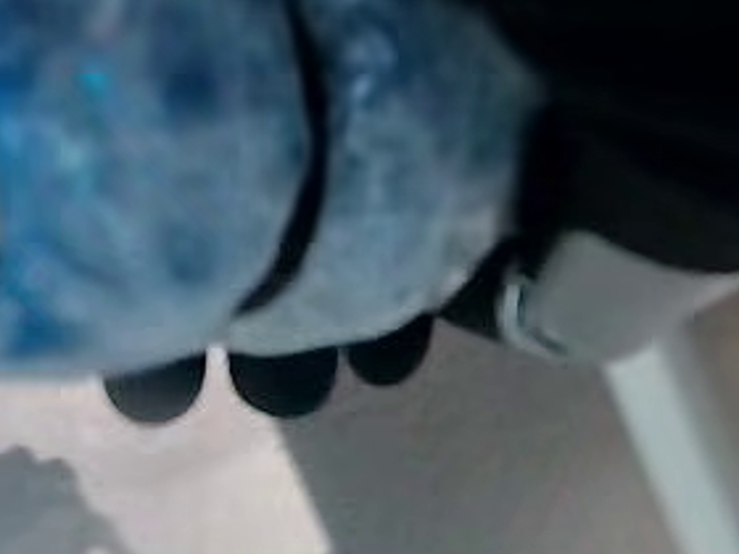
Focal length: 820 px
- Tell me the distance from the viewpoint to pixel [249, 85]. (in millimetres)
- I'd say 76 millimetres.
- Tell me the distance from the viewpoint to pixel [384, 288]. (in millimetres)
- I'd say 92 millimetres.
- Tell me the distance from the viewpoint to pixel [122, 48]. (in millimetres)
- I'd say 69 millimetres.
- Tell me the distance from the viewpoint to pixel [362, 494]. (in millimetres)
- I'd say 528 millimetres.
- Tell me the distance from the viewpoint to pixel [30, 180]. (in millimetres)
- I'd say 66 millimetres.
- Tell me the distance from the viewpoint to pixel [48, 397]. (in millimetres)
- I'd say 424 millimetres.
